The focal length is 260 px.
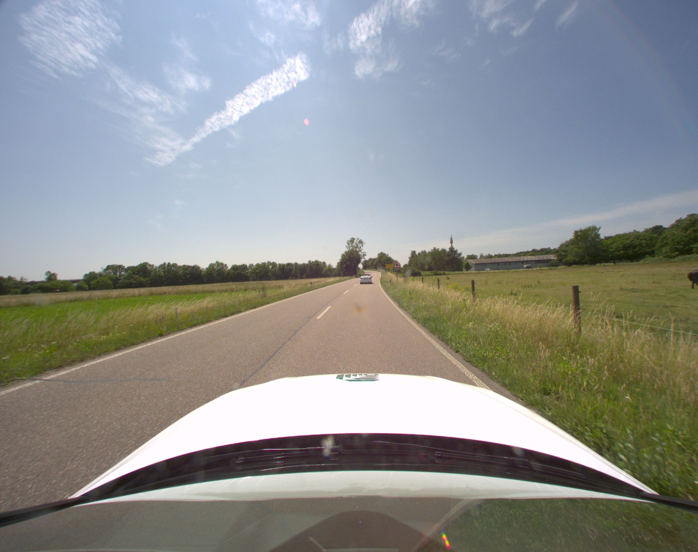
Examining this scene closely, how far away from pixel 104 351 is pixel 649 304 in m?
20.5

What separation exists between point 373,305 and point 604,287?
20.0m

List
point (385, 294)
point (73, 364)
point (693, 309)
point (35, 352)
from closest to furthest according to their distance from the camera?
point (73, 364) → point (35, 352) → point (693, 309) → point (385, 294)

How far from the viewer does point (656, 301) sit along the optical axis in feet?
44.5

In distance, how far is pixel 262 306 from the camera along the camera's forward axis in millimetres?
13317

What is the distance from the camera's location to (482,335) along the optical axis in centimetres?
518

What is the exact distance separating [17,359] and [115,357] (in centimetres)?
242

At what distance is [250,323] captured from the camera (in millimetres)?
8411

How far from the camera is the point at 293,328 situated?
25.1 feet

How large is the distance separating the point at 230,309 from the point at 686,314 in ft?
59.7

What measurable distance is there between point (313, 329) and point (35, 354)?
5.69 meters

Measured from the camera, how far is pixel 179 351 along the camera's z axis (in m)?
5.43

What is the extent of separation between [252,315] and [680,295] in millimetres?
22506

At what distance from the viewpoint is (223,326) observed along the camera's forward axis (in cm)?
797

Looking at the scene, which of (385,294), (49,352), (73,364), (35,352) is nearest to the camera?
(73,364)

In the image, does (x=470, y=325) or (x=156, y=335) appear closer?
(x=470, y=325)

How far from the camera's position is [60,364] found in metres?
4.56

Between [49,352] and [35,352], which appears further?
[49,352]

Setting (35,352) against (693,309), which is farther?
(693,309)

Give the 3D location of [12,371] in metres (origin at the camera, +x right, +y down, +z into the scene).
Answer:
(-5.47, 1.53, 4.19)

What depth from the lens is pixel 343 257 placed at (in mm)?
77064

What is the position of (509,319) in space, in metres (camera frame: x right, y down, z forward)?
(4.04, 1.16, 6.78)

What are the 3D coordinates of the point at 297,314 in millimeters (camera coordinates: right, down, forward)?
(-2224, 1561, 10303)
